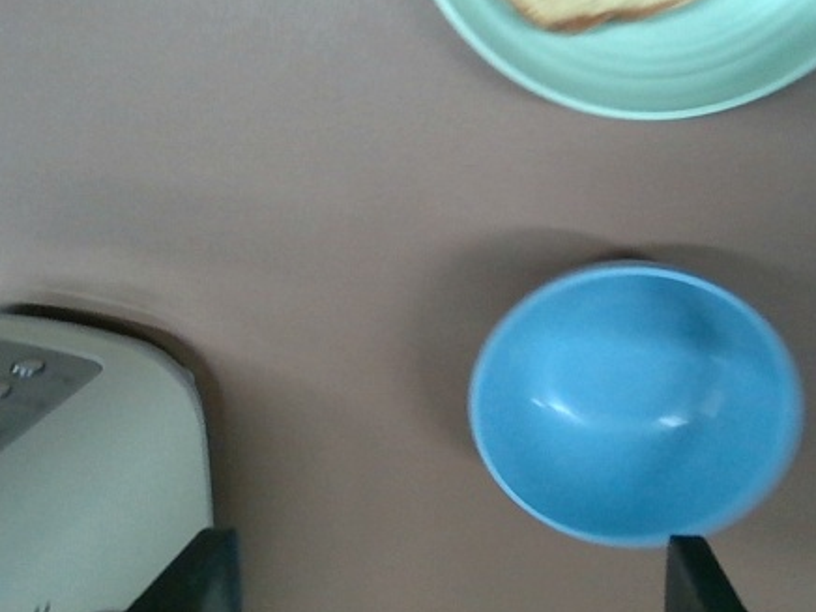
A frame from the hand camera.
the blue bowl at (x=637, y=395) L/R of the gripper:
Right
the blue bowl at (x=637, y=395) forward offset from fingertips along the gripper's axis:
19.0 centimeters
